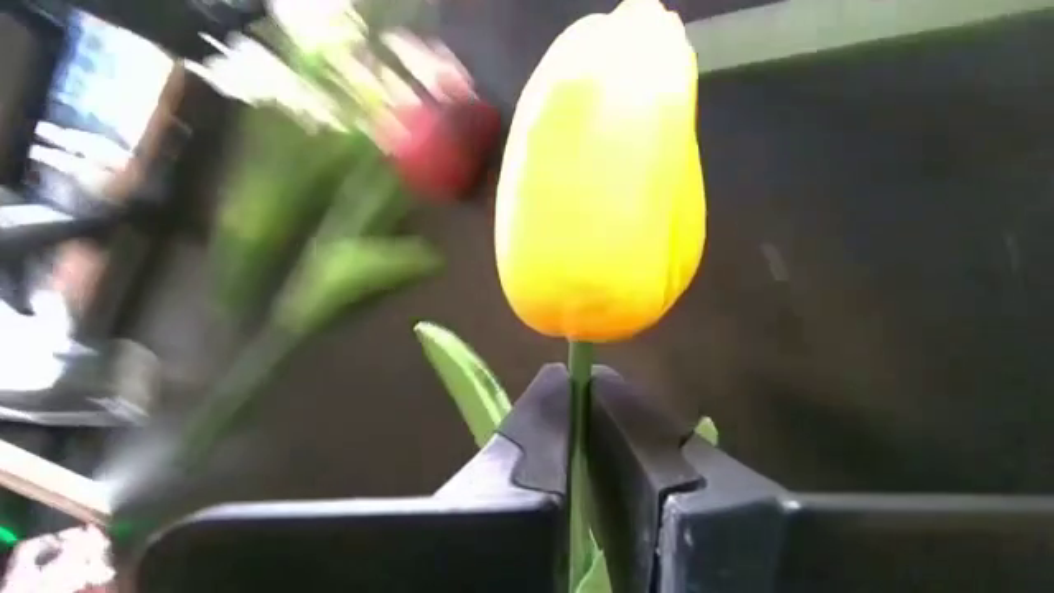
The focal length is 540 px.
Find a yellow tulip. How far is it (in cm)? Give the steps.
Position in the image: (601, 200)
Opposite edges: (501, 171), (700, 171)
Apparent size = 700 - 501 = 199 px
Actual size ≈ 3.0 cm
Distance from the camera = focal length * actual size / apparent size = 540 * 3.0 / 199 = 8.1 cm
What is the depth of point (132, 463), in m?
0.428
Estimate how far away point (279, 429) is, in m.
0.308
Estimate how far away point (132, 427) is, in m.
0.437
